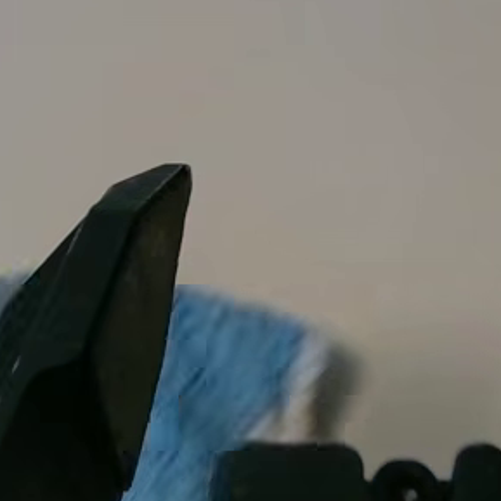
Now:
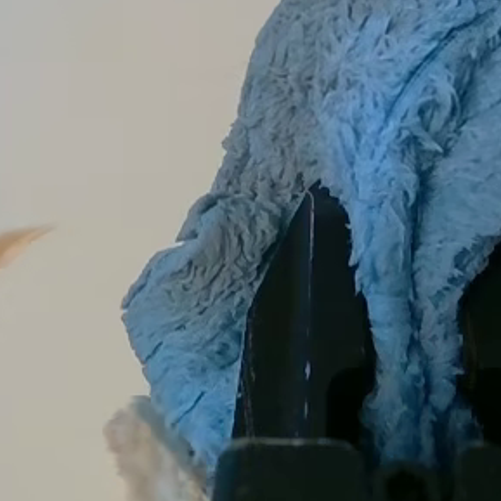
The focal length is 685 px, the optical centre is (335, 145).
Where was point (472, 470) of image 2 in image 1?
on the gripper
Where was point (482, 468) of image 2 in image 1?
on the gripper
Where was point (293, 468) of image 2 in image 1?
on the gripper
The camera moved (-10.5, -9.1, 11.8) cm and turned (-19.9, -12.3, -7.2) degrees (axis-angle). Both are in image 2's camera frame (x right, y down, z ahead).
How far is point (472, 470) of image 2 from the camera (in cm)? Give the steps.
In image 1: it moves with the camera, so can't triangulate
Depth by eye ≈ 6.0 cm
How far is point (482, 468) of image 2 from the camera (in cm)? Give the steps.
In image 1: it moves with the camera, so can't triangulate
Depth by eye ≈ 6.0 cm
